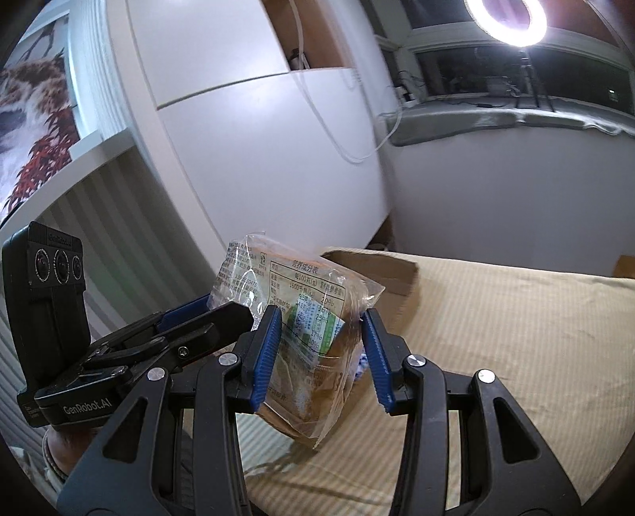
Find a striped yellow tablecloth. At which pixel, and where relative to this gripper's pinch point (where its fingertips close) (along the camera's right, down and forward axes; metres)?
[496,337], offset (0.217, 0.071, 0.099)

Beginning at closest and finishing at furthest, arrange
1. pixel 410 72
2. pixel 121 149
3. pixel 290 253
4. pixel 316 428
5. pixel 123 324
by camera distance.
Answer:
1. pixel 316 428
2. pixel 290 253
3. pixel 121 149
4. pixel 123 324
5. pixel 410 72

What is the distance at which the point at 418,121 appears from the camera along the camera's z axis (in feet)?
2.017

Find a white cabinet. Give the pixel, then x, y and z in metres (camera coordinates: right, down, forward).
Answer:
(254, 139), at (-0.113, -0.196, 0.391)

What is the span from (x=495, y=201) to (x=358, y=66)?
606 mm

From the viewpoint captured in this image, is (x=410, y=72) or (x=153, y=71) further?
(x=410, y=72)

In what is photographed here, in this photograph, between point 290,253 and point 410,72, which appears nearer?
point 290,253

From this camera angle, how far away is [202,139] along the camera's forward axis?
0.314 meters

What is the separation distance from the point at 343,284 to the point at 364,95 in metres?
0.766

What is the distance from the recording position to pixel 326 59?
60.6 cm

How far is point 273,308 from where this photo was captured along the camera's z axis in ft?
0.361

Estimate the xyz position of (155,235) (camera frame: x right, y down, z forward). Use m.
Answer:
(-0.305, -0.029, 0.385)

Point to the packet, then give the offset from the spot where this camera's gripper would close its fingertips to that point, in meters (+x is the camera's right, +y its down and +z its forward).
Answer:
(302, 318), offset (-0.009, -0.005, -0.017)

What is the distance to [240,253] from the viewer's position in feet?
0.510

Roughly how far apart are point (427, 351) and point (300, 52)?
0.857 meters

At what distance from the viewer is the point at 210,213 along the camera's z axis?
0.344 metres

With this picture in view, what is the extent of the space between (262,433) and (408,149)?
79.3cm

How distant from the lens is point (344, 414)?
8.83 inches

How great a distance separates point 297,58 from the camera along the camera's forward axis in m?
0.607

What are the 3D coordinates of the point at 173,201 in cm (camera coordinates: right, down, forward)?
(-19.9, -6.7, 28.9)
